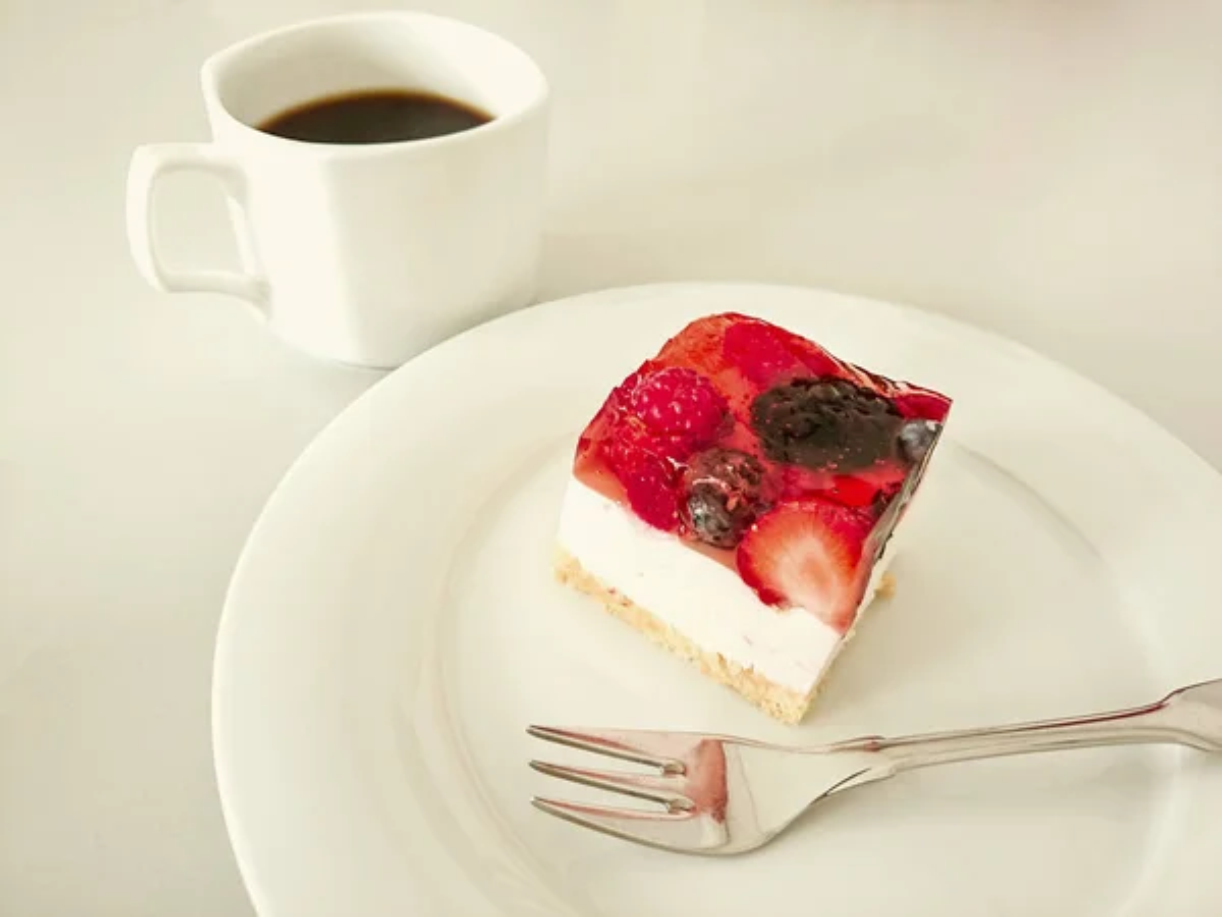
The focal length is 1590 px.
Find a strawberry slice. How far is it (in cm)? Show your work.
Location: (809, 559)
Endpoints: (748, 532), (864, 583)
Apparent span = sqrt((864 - 748)^2 + (583 - 532)^2) = 127 px
Physical span ≈ 2.3 cm
Depth = focal length * physical span / apparent span = 1590 * 2.3 / 127 = 28.8 cm
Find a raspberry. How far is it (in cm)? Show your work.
Location: (679, 406)
Endpoints: (634, 388), (721, 420)
Apparent span = sqrt((721 - 634)^2 + (420 - 388)^2) = 93 px
Physical span ≈ 1.8 cm
Depth = focal length * physical span / apparent span = 1590 * 1.8 / 93 = 30.8 cm
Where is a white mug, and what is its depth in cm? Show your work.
Location: (367, 200)
Endpoints: (127, 208), (542, 172)
Apparent span = sqrt((542 - 127)^2 + (208 - 172)^2) = 417 px
Physical span ≈ 9.0 cm
Depth = focal length * physical span / apparent span = 1590 * 9.0 / 417 = 34.3 cm
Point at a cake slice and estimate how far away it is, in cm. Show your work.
Location: (744, 502)
Endpoints: (662, 644), (829, 355)
Apparent span = sqrt((829 - 662)^2 + (644 - 355)^2) = 334 px
Physical span ≈ 6.4 cm
Depth = focal length * physical span / apparent span = 1590 * 6.4 / 334 = 30.5 cm
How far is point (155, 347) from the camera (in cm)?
37.4
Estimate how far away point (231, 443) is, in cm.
35.0
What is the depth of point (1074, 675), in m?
0.309
